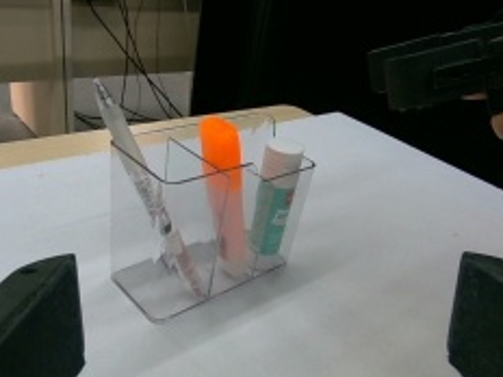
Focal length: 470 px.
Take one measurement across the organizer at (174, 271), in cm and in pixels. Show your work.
Actual size ≈ 13.0 cm
Edges: (111, 218), (298, 218)
Size in pixels = 298 - 111 = 187 px
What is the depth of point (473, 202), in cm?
51.6
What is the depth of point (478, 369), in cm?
8.8
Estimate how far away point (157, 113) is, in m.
2.039
